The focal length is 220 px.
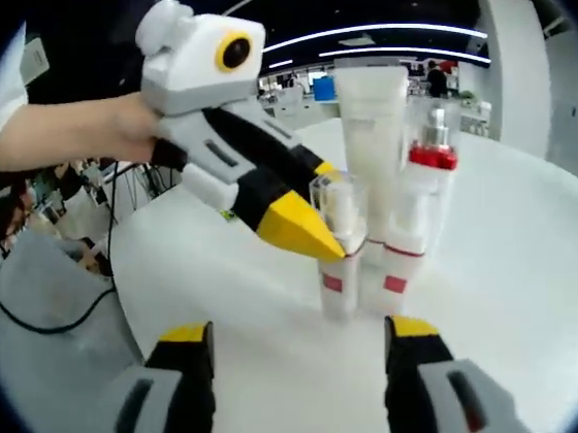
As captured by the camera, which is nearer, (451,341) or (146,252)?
(451,341)

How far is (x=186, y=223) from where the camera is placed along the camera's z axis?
1.188ft

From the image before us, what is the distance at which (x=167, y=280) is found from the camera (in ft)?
0.79

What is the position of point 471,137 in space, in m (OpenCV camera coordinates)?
(0.751, -0.343, 0.617)

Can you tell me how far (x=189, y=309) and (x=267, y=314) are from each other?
0.09 m

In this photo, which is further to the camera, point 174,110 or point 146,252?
point 146,252

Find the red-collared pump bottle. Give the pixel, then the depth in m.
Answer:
[429, 175], 0.125 m

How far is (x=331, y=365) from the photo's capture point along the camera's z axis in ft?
0.44

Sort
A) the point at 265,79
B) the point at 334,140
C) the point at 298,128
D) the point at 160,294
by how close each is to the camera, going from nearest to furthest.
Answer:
1. the point at 160,294
2. the point at 334,140
3. the point at 298,128
4. the point at 265,79

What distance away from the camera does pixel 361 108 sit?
0.470 feet

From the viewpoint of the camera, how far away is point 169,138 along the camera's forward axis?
0.342 ft

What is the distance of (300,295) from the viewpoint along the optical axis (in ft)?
0.65

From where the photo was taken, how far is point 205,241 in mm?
301

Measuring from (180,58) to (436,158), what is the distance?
16.6 centimetres

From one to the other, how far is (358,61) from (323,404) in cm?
605.0

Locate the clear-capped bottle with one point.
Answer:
(340, 286)

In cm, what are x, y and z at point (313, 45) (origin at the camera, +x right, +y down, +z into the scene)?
(54.2, -427.2, 412.6)

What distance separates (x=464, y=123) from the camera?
1.94 meters

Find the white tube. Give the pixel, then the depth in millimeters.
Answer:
(372,134), 148 millimeters

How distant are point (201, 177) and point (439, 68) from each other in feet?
14.48
